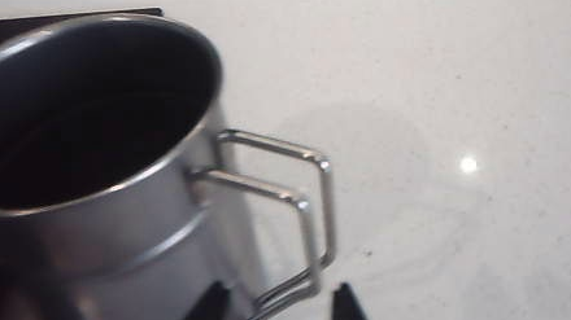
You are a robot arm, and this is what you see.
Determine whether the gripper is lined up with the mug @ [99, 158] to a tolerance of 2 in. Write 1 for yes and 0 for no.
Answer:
0
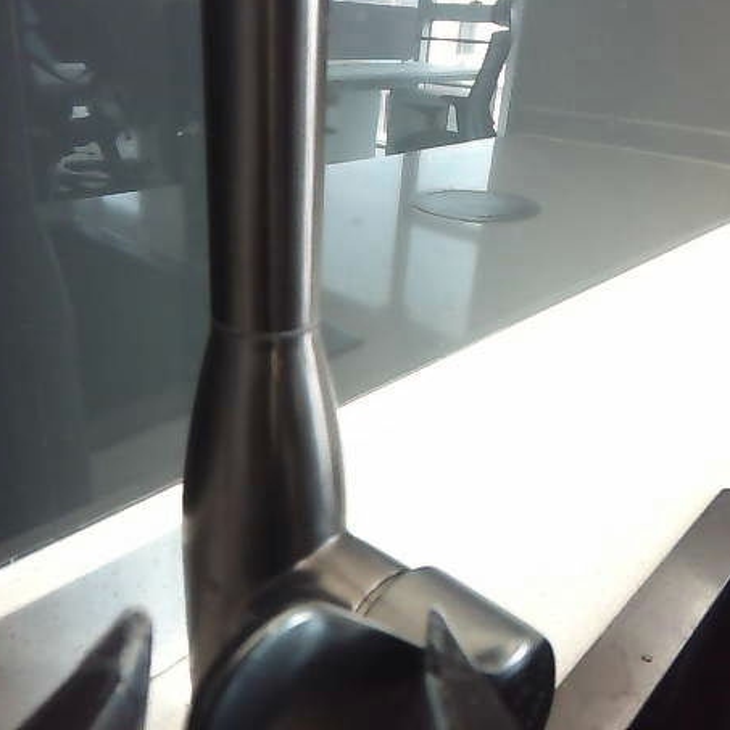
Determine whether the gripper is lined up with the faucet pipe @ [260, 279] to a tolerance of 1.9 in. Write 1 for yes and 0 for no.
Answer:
1
